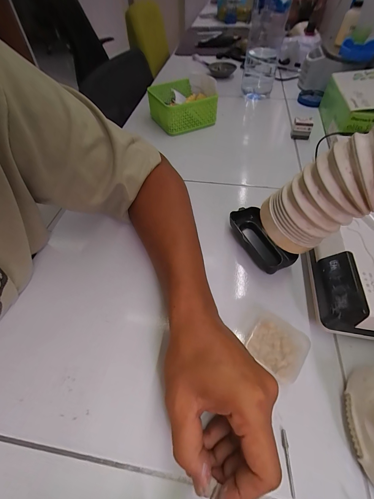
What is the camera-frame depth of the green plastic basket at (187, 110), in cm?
57.0
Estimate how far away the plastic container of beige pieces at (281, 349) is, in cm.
25.7
